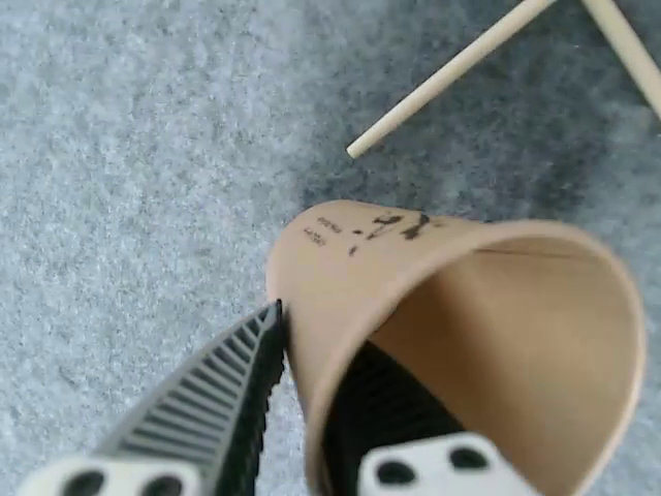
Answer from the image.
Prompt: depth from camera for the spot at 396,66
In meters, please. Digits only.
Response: 0.159

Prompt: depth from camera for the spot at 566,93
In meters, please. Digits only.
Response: 0.141

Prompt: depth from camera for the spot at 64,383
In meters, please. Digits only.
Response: 0.278

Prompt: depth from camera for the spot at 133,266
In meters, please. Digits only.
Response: 0.231

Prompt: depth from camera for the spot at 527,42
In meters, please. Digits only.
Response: 0.142

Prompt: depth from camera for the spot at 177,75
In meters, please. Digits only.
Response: 0.194

